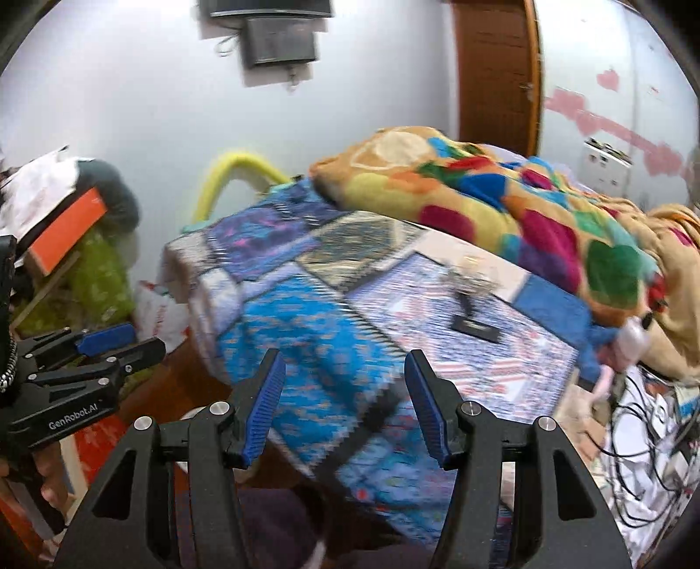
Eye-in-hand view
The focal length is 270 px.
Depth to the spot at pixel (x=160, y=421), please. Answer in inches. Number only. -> 27.8
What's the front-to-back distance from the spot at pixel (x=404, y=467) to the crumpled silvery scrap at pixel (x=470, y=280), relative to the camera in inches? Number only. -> 5.6
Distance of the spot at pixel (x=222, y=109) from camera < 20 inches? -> no
